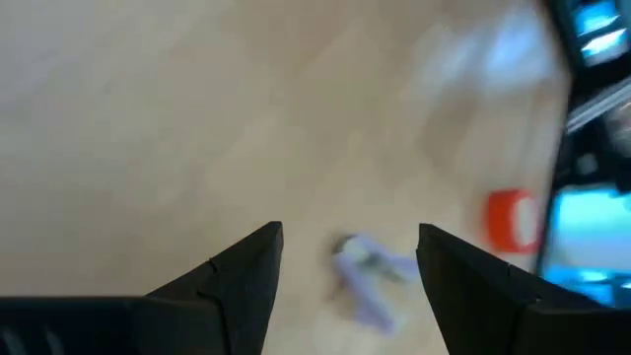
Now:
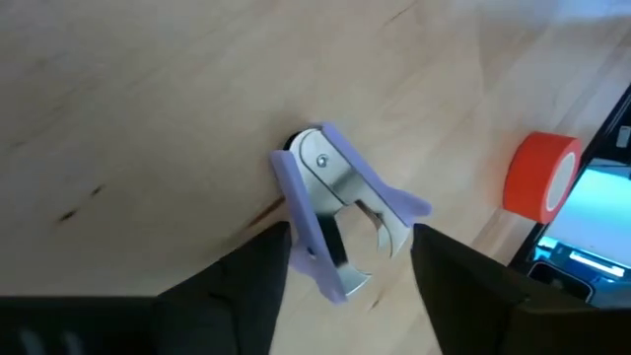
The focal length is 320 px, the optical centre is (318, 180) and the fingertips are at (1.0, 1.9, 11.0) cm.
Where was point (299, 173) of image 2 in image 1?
[352, 262]
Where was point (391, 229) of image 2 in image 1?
[410, 280]
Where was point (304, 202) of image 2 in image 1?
[357, 280]
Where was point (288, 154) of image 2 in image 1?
[342, 256]
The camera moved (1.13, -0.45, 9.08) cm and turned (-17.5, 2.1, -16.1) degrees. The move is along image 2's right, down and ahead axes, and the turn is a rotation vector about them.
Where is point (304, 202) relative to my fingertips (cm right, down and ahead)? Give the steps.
Same point in image 1: (357, 280)
Lens distortion: small
Corrected for the turn = (357, 280) rotated by (17.5, -2.1, 16.1) degrees = (329, 185)
Parallax in x = 329 - 304 = 25 px
Pixels from centre = 329 - 318 = 11 px
Depth = (focal length × move right - pixels from centre × move ahead) / parallax = (320 × 1.13 - 11 × 9.08) / 25 = (361.6 - 99.88) / 25 = 261.72 / 25 = 10.5 cm
Right of the camera = (x - centre x) × depth / focal length = (304 - 318) × 10.5 / 320 = -0.5 cm
Down from the camera = (y - centre y) × depth / focal length = (202 - 180) × 10.5 / 320 = 0.7 cm
Offset = (right, down, depth) - fingertips = (-0.5, 0.7, 10.5) - (1.0, 1.9, 11.0) = (-1.5, -1.2, -0.5) cm
Between the fingers? maybe
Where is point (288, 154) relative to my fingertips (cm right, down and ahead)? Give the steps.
Same point in image 1: (342, 256)
Lens distortion: small
Corrected for the turn = (342, 256) rotated by (17.5, -2.1, 16.1) degrees = (322, 160)
Parallax in x = 322 - 288 = 34 px
Pixels from centre = 322 - 318 = 4 px
Depth = (focal length × move right - pixels from centre × move ahead) / parallax = (320 × 1.13 - 4 × 9.08) / 34 = (361.6 - 36.32) / 34 = 325.28 / 34 = 9.6 cm
Right of the camera = (x - centre x) × depth / focal length = (288 - 318) × 9.6 / 320 = -0.9 cm
Down from the camera = (y - centre y) × depth / focal length = (154 - 180) × 9.6 / 320 = -0.8 cm
Offset = (right, down, depth) - fingertips = (-0.9, -0.8, 9.6) - (1.0, 1.9, 11.0) = (-1.9, -2.7, -1.4) cm
Between the fingers? no
